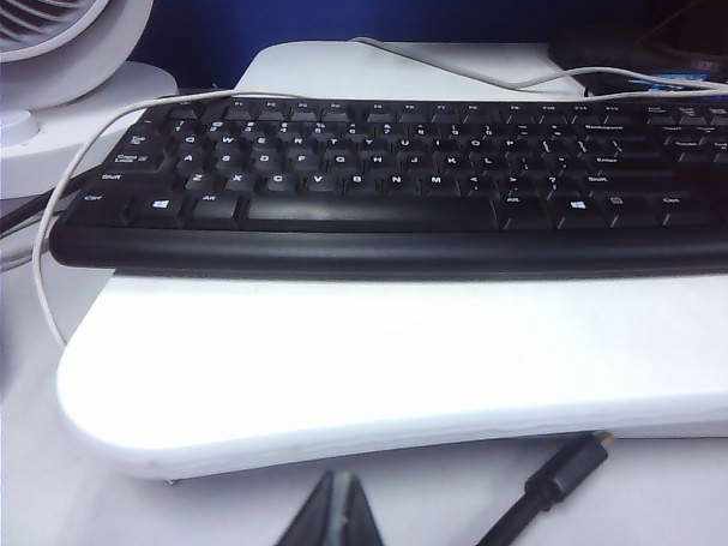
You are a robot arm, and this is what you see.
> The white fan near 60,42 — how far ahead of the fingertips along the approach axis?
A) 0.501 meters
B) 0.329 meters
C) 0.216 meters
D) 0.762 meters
B)
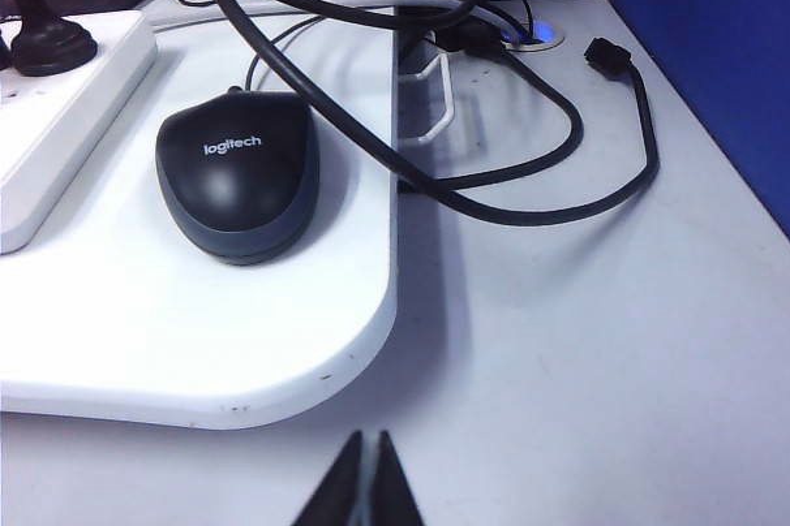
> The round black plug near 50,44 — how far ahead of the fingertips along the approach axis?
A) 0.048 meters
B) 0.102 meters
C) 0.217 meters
C)
